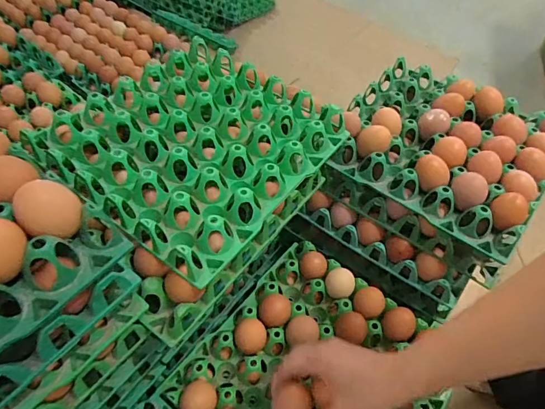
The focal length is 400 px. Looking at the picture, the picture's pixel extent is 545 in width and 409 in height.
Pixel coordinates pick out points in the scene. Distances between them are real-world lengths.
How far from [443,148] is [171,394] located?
1.467 ft

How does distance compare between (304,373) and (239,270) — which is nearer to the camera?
(304,373)

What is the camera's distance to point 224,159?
480mm

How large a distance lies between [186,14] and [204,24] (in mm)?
75

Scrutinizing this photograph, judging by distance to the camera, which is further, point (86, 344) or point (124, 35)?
point (124, 35)

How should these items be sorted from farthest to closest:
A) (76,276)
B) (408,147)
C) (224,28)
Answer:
(224,28) → (408,147) → (76,276)

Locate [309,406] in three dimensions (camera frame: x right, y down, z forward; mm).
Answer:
(35, 192, 382)

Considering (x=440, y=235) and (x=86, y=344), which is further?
(x=440, y=235)

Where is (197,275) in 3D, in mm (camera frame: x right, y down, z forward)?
(-70, 67, 375)

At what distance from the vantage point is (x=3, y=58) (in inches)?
32.08

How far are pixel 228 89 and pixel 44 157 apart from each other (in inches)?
9.50

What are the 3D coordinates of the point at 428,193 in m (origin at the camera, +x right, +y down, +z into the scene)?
(0.191, -0.014, 0.494)

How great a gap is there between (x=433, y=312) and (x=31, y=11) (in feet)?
3.853

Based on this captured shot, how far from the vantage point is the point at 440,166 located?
49.1 cm

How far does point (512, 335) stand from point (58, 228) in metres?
0.352

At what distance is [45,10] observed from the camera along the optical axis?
42.06 inches

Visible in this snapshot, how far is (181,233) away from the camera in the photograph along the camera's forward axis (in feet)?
1.336

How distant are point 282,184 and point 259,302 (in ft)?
0.616

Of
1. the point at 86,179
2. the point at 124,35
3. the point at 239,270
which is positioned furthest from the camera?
the point at 124,35

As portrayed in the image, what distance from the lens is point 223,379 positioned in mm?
503

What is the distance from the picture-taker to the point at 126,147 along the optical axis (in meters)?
0.478

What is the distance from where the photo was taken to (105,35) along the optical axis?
1.014 meters

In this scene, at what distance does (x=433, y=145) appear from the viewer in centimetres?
53.6
